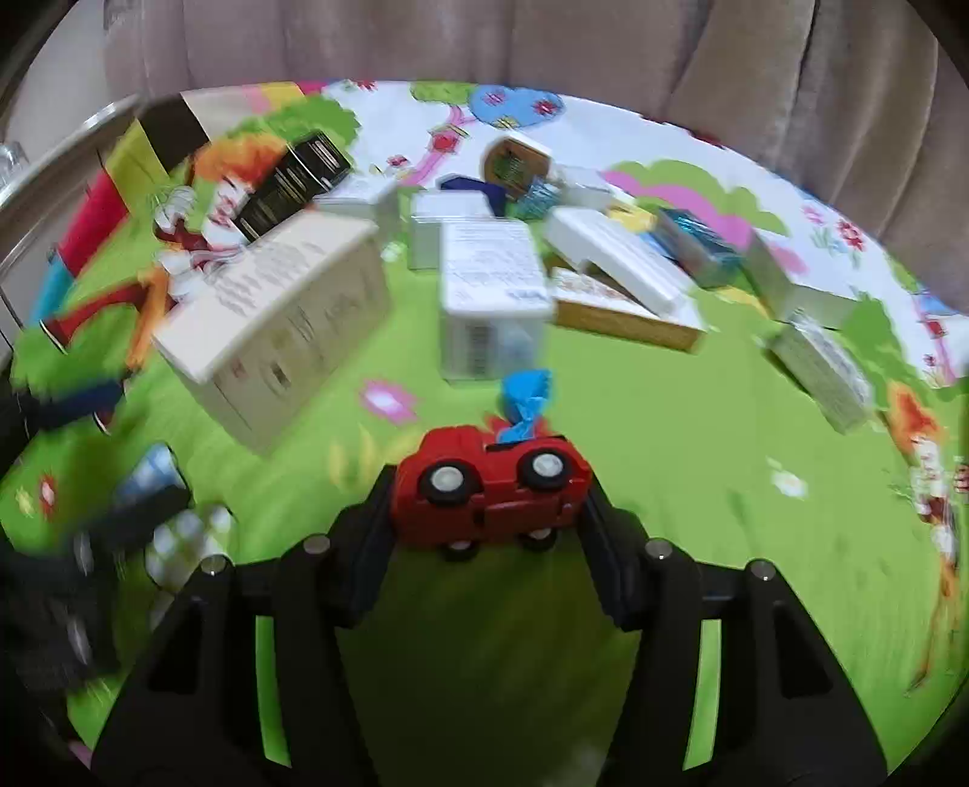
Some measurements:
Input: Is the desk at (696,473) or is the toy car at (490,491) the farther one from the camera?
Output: desk
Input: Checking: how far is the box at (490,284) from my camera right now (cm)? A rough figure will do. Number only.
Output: 13
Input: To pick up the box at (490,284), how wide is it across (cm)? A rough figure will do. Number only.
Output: 4
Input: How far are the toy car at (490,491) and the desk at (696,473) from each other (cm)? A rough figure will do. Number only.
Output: 9
